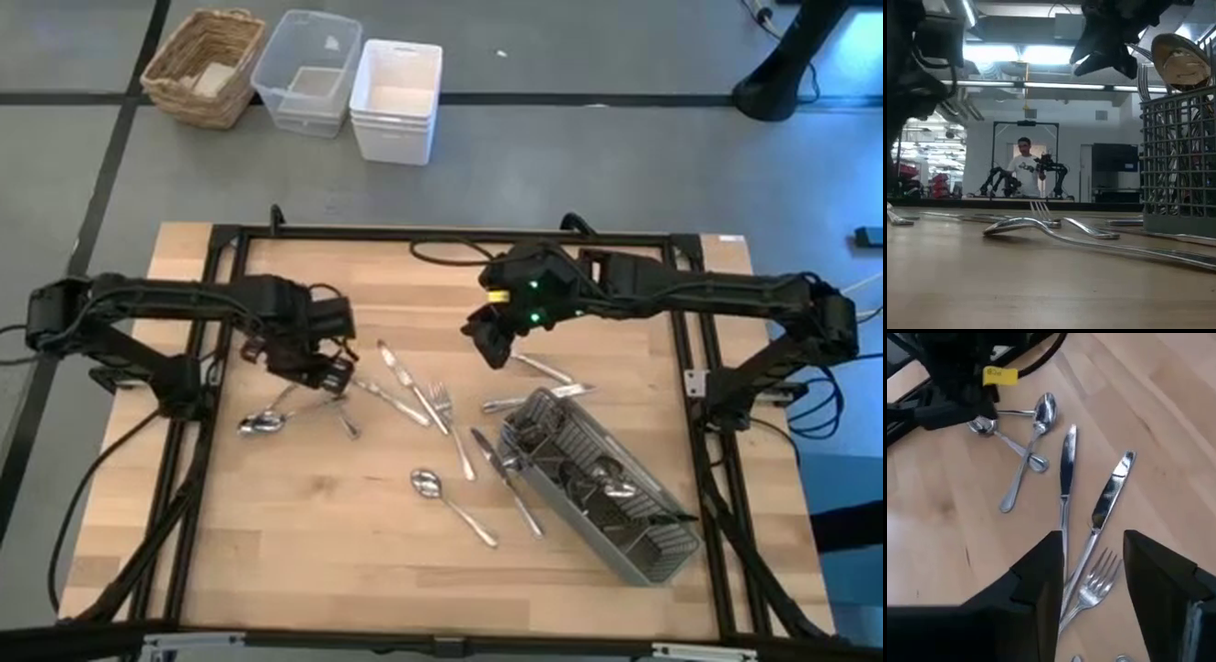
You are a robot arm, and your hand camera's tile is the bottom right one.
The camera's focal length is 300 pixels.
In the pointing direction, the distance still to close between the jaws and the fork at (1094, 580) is 18 centimetres.
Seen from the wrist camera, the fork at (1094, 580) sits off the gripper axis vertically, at 15 centimetres down.
